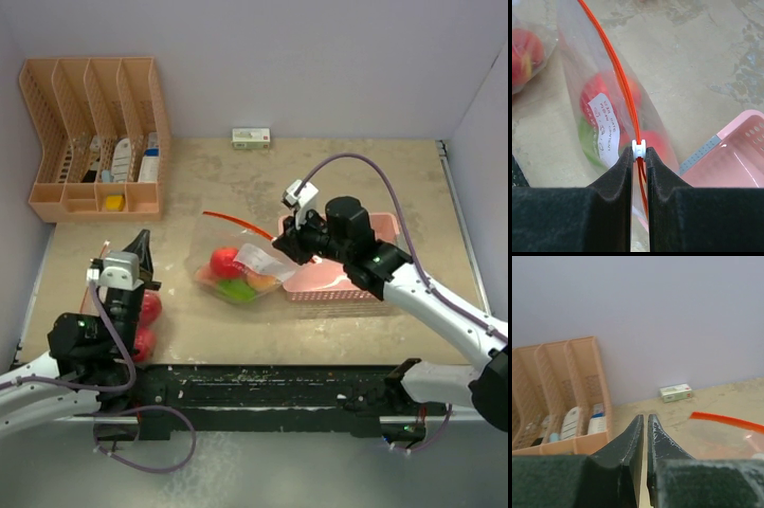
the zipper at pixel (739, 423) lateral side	Right
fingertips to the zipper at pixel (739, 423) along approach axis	7.0 centimetres
